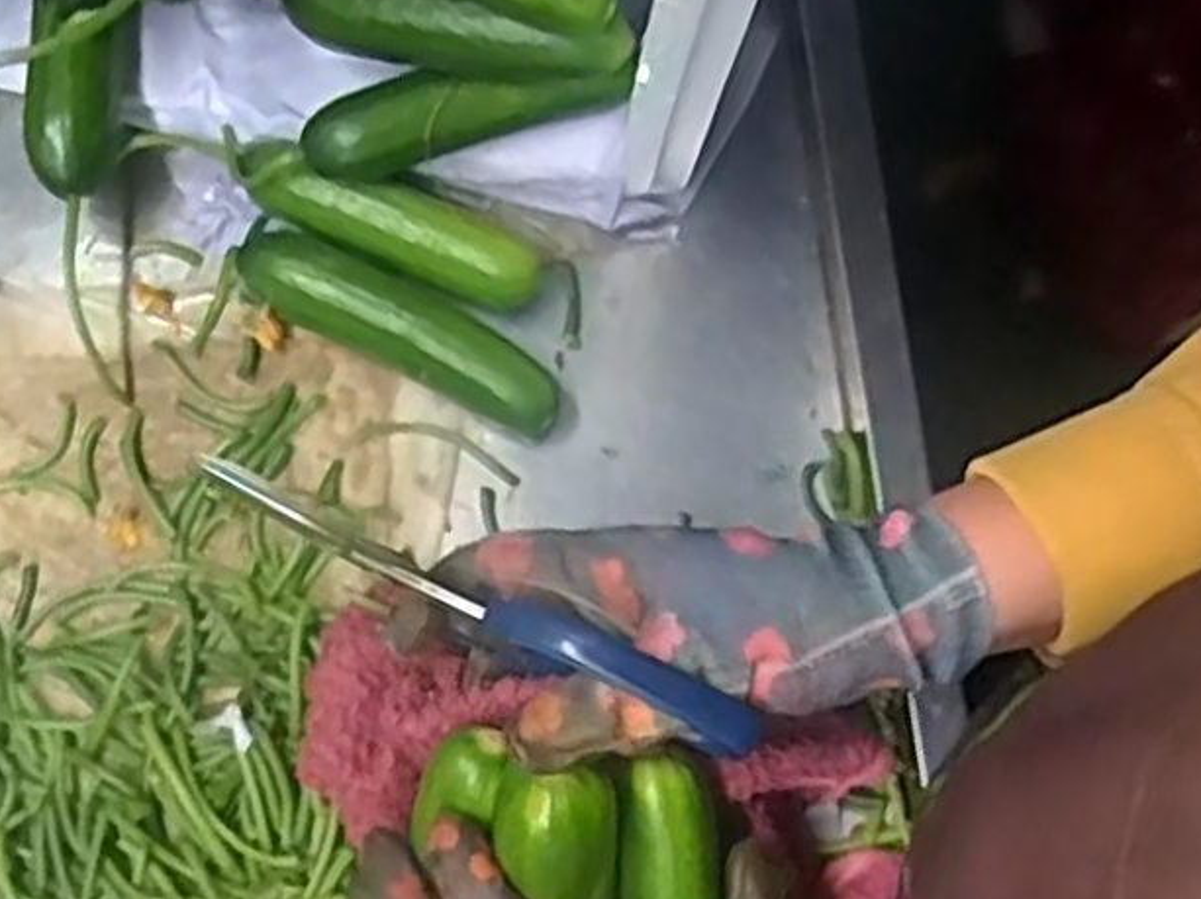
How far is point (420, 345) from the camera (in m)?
0.432
